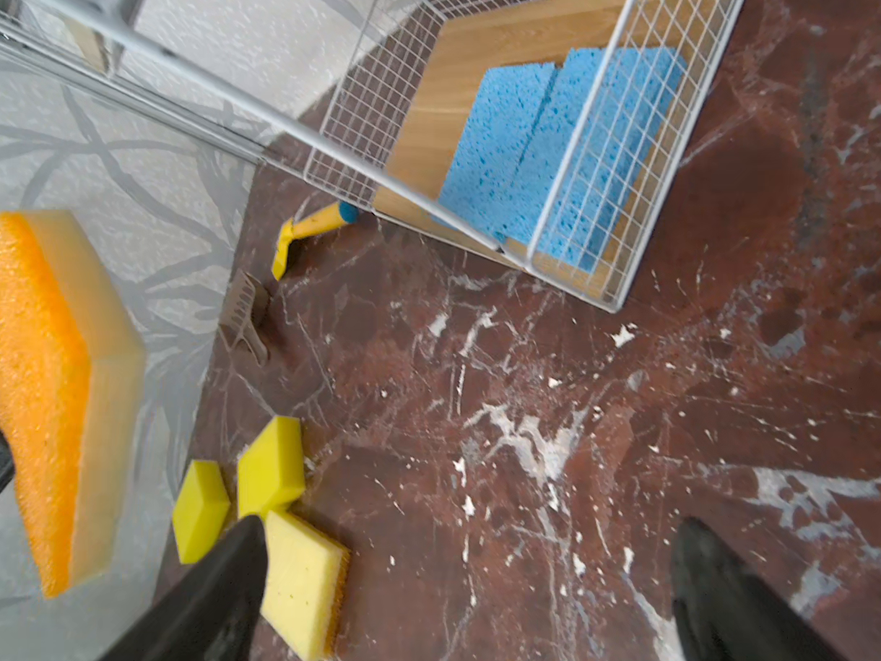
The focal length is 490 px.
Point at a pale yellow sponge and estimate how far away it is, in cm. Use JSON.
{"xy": [309, 560], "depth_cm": 38.5}
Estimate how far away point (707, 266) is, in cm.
24.4
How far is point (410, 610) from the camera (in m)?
0.322
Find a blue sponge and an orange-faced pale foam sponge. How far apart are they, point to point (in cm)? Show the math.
Blue sponge: pixel (511, 94), depth ≈ 35.4 cm
Orange-faced pale foam sponge: pixel (68, 347), depth ≈ 13.3 cm
Offset across the image ≈ 19.6 cm
Depth offset = 35.4 − 13.3 = 22.1 cm
Total distance = √(offset across the image² + depth offset²) = √(19.6² + 22.1²) = 29.5 cm
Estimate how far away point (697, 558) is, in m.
0.083
